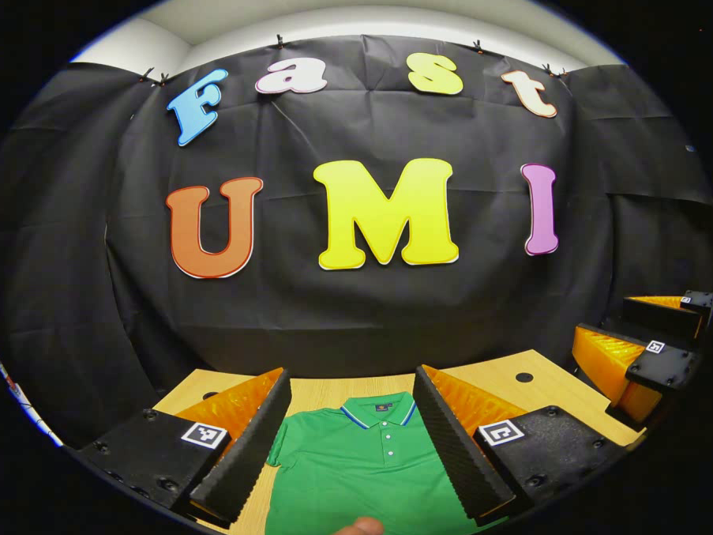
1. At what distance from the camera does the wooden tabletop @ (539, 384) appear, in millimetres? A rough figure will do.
450 millimetres
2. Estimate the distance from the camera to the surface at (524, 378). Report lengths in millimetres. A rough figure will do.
492 millimetres
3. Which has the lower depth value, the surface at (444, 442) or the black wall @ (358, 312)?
the surface at (444, 442)
